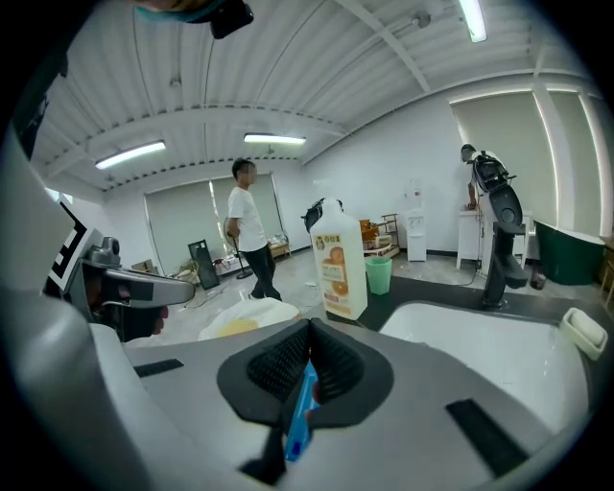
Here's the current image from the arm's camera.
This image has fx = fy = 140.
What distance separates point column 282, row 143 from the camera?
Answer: ~3.35 m.
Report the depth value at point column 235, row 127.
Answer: ~2.15 m.
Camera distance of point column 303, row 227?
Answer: ~5.18 m.
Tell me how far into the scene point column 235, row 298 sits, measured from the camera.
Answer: ~2.40 m.
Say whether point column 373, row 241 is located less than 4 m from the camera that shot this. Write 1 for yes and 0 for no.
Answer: 1
